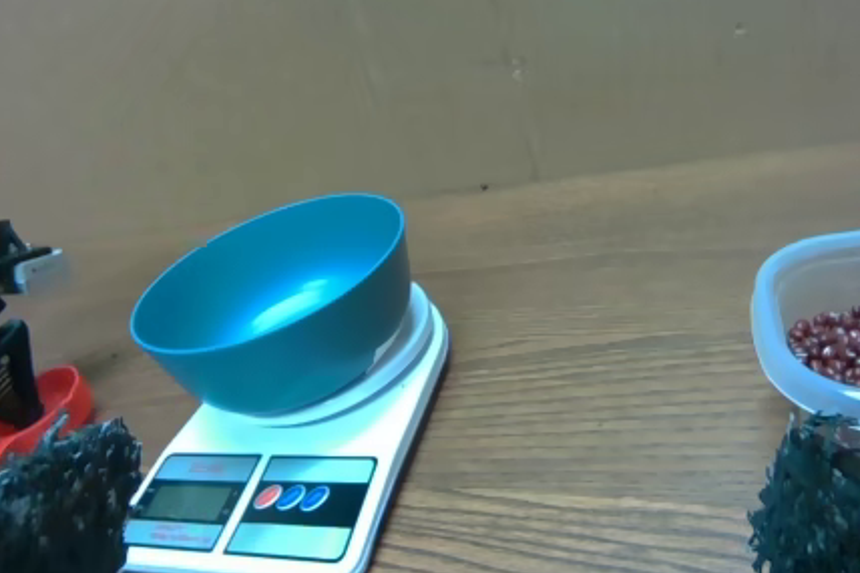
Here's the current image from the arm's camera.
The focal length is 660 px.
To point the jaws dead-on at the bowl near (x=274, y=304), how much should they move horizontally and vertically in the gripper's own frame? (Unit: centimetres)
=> left 13.3, down 17.5
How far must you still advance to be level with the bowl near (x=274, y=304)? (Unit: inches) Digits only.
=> 12.7
